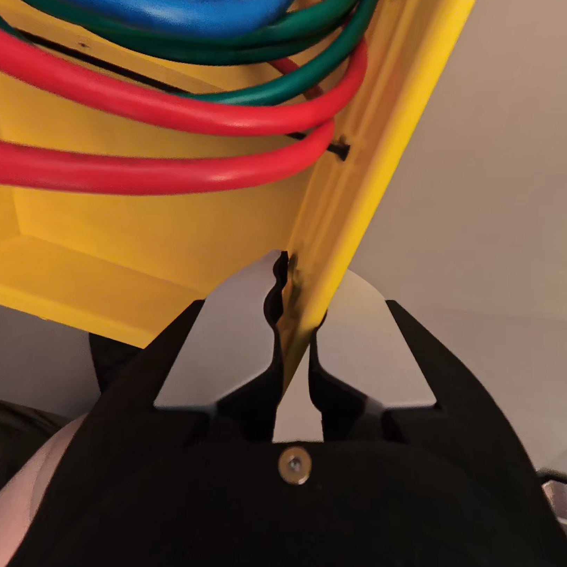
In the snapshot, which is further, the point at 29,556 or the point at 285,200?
the point at 285,200

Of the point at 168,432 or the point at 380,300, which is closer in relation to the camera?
the point at 168,432

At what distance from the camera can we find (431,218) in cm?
16.2

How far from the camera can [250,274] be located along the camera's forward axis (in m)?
0.110

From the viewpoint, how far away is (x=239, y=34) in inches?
2.73

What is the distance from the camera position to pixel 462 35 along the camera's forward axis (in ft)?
0.384

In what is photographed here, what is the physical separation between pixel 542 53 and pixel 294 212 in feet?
0.452

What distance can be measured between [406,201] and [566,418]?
244 millimetres

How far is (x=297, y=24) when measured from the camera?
7.6cm

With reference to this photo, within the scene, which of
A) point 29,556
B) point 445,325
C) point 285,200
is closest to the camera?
point 29,556

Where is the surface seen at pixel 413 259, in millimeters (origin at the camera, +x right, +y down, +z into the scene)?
(86, -16, 178)

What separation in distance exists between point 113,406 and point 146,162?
54 millimetres

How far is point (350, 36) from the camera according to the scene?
0.080 meters

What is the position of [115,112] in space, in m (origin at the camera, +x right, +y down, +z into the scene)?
(-0.031, -0.033, 0.053)

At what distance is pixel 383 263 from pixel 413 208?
0.130 feet

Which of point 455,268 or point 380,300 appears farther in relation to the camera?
point 455,268

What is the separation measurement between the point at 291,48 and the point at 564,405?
0.320 m

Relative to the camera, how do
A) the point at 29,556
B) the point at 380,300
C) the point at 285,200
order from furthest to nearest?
the point at 285,200, the point at 380,300, the point at 29,556

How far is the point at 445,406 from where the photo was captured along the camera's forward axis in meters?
0.063

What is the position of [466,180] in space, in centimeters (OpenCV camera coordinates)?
(10.3, -5.8, 14.8)

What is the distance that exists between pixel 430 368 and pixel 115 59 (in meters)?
0.198

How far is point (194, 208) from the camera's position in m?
0.180

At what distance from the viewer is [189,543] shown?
1.76 inches
